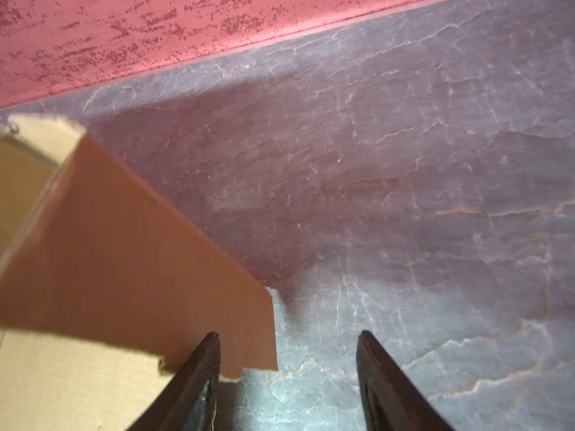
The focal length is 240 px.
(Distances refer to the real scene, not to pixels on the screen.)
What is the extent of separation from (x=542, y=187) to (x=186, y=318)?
21.8 centimetres

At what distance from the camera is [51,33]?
32.3cm

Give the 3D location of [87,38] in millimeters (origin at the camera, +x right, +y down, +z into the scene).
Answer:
(-277, -230, 326)

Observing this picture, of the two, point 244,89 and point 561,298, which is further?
point 244,89

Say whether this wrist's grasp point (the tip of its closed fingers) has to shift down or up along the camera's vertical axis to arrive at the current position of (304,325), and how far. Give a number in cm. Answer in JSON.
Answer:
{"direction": "down", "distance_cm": 2.8}

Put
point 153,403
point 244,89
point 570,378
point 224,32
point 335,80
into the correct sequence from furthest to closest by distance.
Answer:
point 224,32 → point 244,89 → point 335,80 → point 570,378 → point 153,403

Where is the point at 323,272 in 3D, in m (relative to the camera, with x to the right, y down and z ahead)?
(0.028, 0.041, 0.187)

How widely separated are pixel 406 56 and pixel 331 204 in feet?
0.466

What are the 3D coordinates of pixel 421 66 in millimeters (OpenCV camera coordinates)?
(114, -119, 205)

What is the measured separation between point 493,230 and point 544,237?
2.5 centimetres

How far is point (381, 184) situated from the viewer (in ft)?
0.624

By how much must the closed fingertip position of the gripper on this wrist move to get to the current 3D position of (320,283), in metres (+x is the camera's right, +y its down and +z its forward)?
(0.027, 0.000, 0.090)

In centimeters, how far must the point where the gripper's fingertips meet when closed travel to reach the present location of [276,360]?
8.0

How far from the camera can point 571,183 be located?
15.2cm

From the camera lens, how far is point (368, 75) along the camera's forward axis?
0.219m

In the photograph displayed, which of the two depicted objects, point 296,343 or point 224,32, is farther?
point 224,32

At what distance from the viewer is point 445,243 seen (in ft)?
0.545

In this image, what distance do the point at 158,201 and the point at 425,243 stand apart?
0.167 m

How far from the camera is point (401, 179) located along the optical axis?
18.7 cm

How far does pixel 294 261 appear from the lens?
0.646ft

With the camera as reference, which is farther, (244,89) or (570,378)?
(244,89)

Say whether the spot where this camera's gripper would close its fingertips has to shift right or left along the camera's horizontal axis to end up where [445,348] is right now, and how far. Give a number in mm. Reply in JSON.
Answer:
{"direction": "right", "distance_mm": 99}

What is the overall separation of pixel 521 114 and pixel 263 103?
0.694 feet

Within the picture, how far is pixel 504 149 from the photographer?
0.169m

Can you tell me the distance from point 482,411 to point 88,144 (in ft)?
0.713

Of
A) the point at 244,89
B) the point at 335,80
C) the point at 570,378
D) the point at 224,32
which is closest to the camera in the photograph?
the point at 570,378

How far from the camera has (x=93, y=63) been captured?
14.45 inches
